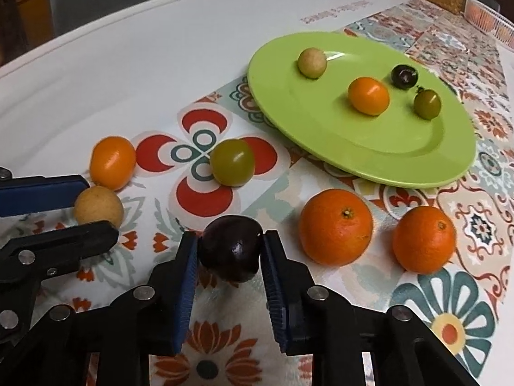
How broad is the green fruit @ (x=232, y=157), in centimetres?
Looks like 3 cm.
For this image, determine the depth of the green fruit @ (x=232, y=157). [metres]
That's 0.17 m.
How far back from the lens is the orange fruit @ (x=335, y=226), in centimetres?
Around 13 cm.
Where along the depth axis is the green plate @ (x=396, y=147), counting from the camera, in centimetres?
The depth is 20 cm.
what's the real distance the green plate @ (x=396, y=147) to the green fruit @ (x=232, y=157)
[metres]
About 0.13 m apart.
